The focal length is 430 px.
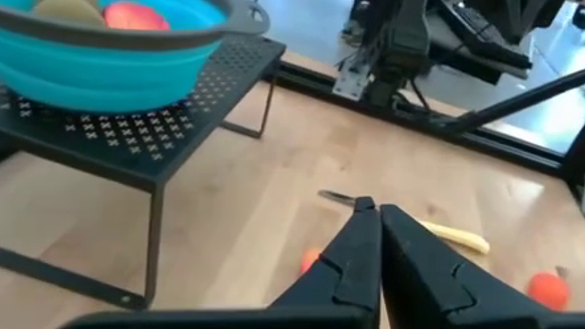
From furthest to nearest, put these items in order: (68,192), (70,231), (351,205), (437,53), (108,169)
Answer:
(437,53), (351,205), (68,192), (70,231), (108,169)

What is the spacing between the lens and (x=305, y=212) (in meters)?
0.497

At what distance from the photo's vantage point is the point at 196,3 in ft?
1.282

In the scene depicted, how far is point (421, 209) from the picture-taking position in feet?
1.795

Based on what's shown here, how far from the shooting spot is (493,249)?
20.13 inches

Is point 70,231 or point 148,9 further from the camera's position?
point 70,231

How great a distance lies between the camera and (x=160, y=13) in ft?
1.312

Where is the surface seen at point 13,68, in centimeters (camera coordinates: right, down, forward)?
(-17.6, -6.2, 28.6)

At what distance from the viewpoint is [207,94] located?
385 millimetres

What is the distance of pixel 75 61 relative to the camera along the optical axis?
0.876 feet

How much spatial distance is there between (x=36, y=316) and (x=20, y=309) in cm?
1.3

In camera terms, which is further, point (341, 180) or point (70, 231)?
point (341, 180)

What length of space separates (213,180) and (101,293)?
18.1 centimetres

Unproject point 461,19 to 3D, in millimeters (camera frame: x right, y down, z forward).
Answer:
(452, -388, 1084)

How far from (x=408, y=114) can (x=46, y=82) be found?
0.581 metres

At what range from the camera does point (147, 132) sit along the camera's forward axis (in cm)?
31.7

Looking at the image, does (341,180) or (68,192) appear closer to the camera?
(68,192)

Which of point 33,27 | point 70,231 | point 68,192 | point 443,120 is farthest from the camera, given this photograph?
point 443,120

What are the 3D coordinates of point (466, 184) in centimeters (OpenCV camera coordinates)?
(26.5, 3.0, 62.6)

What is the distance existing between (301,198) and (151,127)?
0.761ft

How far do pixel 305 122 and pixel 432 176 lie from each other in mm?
211

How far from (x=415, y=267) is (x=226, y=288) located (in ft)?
1.114

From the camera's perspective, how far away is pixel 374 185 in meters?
0.570
